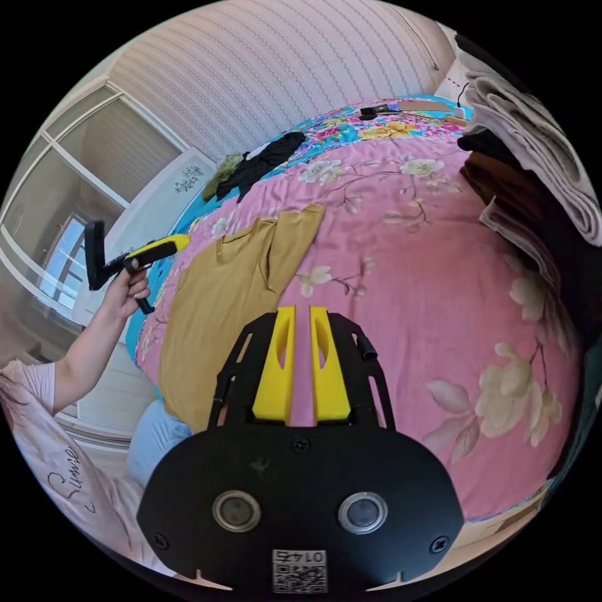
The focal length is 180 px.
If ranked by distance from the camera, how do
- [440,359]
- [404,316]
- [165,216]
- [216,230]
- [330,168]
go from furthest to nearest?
[165,216] → [216,230] → [330,168] → [404,316] → [440,359]

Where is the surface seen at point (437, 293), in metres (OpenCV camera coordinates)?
(0.147, -0.015, 0.159)

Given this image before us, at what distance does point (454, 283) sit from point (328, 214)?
23.3cm

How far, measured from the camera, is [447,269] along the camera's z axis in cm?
16.1

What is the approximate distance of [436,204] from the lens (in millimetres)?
195

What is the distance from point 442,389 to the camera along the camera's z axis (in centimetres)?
12.3

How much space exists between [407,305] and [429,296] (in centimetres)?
2.8

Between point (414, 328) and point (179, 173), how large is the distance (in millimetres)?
1895

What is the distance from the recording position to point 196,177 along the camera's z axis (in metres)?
1.176

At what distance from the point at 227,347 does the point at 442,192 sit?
1.466 feet

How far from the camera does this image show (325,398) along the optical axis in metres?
0.063

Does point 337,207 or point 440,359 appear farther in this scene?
point 337,207

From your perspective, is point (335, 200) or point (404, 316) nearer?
point (404, 316)

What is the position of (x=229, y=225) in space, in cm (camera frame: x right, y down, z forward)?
(-23.9, -26.7, 50.9)

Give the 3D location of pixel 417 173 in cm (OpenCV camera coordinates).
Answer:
(21.3, -24.9, 22.8)

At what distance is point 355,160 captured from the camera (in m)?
0.322

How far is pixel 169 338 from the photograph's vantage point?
411 mm

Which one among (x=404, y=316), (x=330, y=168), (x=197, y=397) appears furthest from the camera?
(x=330, y=168)

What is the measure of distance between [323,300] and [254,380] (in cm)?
16.4

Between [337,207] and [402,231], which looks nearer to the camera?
[402,231]

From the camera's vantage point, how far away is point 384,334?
17.2 cm

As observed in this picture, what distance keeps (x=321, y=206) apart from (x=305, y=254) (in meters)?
0.115

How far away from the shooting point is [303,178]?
38.8 cm
